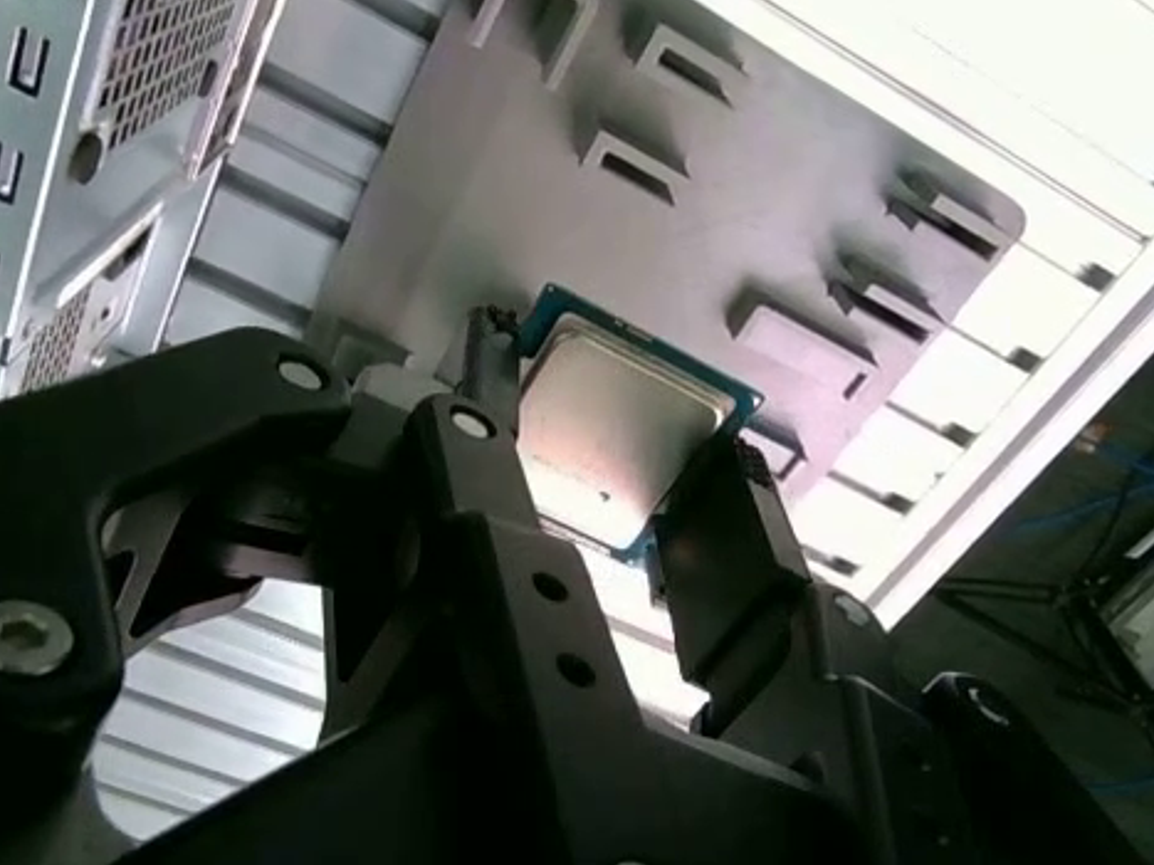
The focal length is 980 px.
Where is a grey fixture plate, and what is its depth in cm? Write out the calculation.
Location: (693, 186)
Endpoints: (402, 113), (914, 362)
Span in pixels = √((914 - 402)² + (362 - 113)²) = 569 px
True span ≈ 21.5 cm
Distance from the camera = focal length × true span / span in pixels = 980 × 21.5 / 569 = 37.0 cm
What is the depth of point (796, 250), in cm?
36.1
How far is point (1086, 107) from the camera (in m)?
0.337
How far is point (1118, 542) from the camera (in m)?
1.454
